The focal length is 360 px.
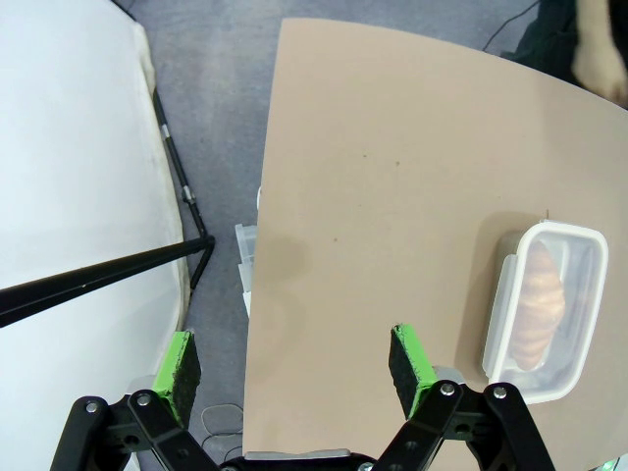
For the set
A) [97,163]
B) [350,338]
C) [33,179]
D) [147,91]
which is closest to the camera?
[350,338]

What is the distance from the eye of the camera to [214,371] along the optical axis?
1237mm

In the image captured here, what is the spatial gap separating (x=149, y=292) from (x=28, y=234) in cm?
45.5

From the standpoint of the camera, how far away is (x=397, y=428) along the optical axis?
0.360 m

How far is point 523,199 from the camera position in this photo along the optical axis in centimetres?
34.1

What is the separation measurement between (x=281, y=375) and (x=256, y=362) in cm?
2.9

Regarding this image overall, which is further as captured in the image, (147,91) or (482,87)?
(147,91)

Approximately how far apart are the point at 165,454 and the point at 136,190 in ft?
3.488

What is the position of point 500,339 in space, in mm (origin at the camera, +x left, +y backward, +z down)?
(-177, -297, 93)

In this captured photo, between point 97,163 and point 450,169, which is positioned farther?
point 97,163

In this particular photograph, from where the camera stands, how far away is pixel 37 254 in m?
0.543

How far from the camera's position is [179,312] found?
1.124m

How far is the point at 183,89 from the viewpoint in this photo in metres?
1.132

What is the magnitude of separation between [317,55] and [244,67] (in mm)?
947

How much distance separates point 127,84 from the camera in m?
0.986

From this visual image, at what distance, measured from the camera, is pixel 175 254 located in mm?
769

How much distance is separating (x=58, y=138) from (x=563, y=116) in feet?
3.061

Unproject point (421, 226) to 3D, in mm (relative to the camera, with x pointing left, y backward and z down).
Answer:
(-105, -339, -14)

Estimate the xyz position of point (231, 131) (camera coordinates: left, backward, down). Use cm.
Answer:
(28.2, -115.4, -37.0)

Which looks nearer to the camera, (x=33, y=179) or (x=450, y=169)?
(x=450, y=169)

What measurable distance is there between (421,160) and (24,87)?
0.770 metres

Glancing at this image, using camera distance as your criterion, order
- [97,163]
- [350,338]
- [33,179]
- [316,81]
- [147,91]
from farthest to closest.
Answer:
[147,91], [97,163], [33,179], [350,338], [316,81]

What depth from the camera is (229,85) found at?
1.136m
